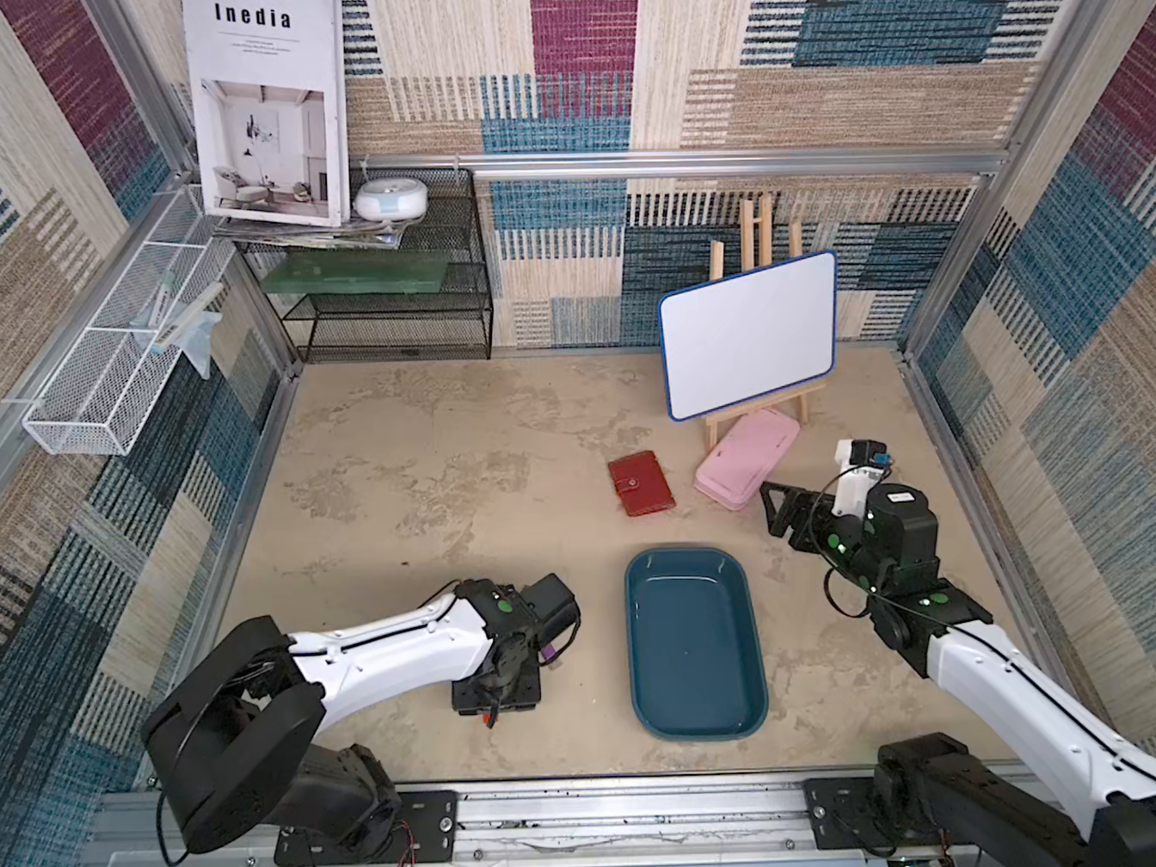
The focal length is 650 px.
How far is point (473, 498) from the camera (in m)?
1.037
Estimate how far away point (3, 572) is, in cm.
64.9
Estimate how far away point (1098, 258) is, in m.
0.824
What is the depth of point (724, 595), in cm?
91.1
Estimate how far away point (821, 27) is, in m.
0.832
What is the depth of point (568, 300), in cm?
118.7
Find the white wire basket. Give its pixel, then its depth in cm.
(99, 399), 71.8 cm
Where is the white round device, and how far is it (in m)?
(377, 199), 0.879 m
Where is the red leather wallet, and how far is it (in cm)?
(644, 487), 103.1 cm
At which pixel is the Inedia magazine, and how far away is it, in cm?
(273, 144), 81.0 cm
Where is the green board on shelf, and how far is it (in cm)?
(296, 271), 101.8 cm
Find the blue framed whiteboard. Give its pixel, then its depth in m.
(759, 334), 0.957 m
